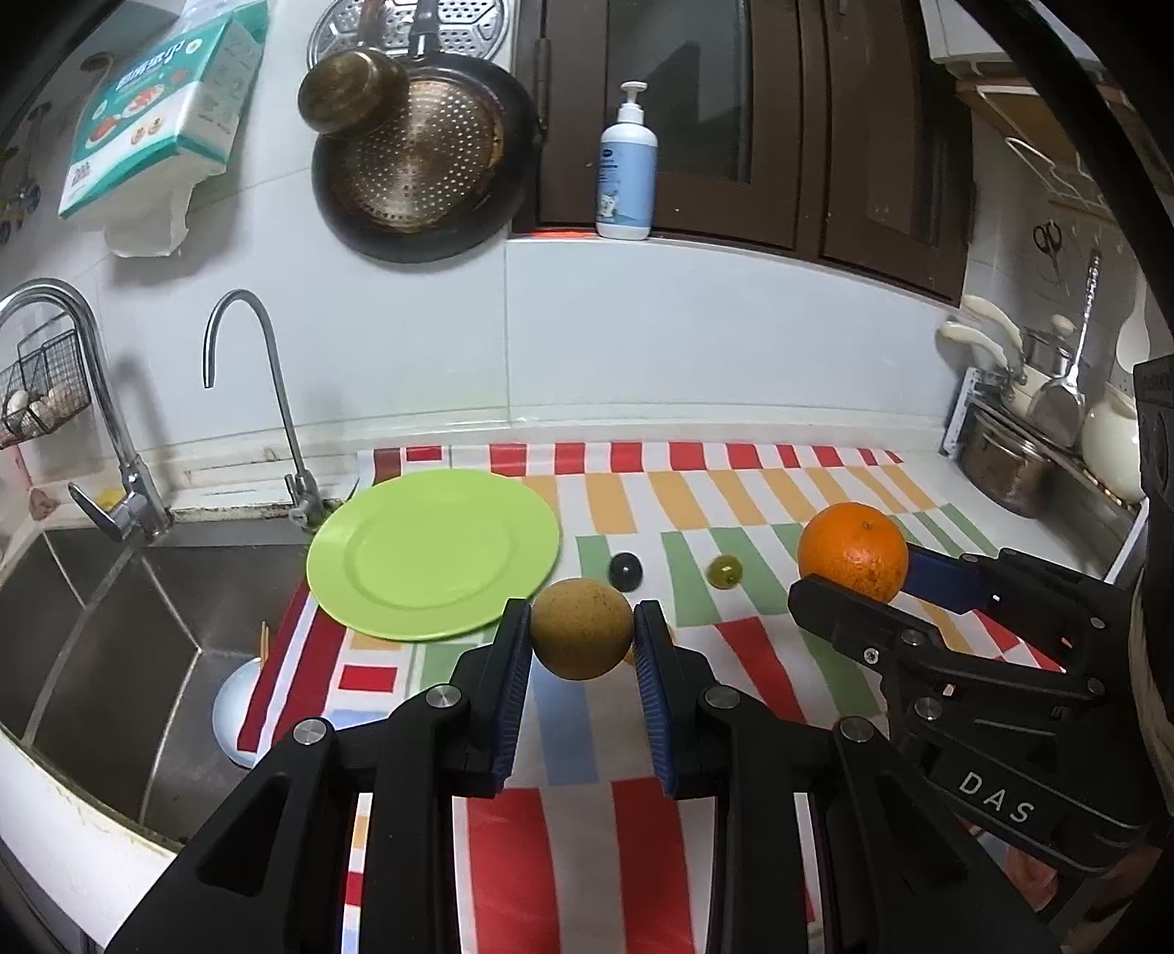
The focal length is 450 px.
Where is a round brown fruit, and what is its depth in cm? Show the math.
Location: (582, 628)
Endpoints: (530, 629), (633, 629)
Apparent span = 633 − 530 = 103 px
True span ≈ 2.7 cm
Depth = focal length × true span ÷ apparent span = 450 × 2.7 ÷ 103 = 11.8 cm
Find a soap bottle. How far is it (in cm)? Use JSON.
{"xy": [628, 177], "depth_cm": 37.1}
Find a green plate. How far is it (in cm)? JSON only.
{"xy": [434, 552], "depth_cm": 36.8}
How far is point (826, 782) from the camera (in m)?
0.061
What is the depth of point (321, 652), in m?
0.275
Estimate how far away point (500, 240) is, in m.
0.389
